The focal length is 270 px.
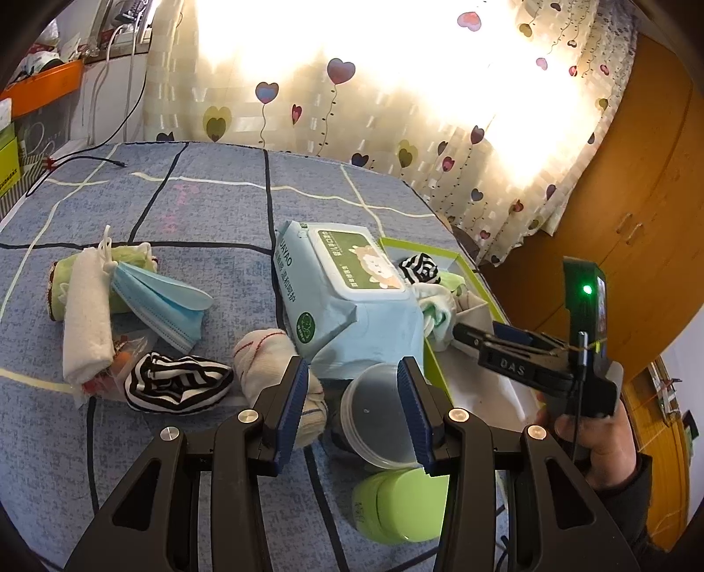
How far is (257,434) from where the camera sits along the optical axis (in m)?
0.073

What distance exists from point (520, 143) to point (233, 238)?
898 millimetres

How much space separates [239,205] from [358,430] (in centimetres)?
30.5

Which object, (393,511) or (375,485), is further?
(375,485)

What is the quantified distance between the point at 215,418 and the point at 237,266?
0.147 metres

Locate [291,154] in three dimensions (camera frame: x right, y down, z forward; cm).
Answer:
(-11.8, -28.3, 48.3)

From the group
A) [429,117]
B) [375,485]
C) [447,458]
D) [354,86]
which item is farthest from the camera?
[429,117]

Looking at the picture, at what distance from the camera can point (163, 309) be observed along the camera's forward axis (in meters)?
0.159

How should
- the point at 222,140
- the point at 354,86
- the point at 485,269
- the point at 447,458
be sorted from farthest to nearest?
the point at 485,269 → the point at 354,86 → the point at 222,140 → the point at 447,458

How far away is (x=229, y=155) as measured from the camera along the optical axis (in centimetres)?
40.2

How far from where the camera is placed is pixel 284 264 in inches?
9.61

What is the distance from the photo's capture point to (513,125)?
620 millimetres

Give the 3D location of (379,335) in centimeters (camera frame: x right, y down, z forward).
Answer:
(2.1, 2.9, 19.1)

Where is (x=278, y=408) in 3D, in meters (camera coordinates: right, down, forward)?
(-0.024, 0.038, 0.083)

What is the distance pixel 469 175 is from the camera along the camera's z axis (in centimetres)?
78.3

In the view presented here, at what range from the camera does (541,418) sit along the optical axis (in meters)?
0.177

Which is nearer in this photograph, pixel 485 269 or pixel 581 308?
pixel 581 308

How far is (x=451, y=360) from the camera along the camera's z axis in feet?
0.911

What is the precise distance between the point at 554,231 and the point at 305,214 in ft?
3.160

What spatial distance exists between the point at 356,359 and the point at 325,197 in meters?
0.308

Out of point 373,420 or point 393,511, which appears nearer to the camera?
point 393,511

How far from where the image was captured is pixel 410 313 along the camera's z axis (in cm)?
20.8

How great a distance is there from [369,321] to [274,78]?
0.500 meters
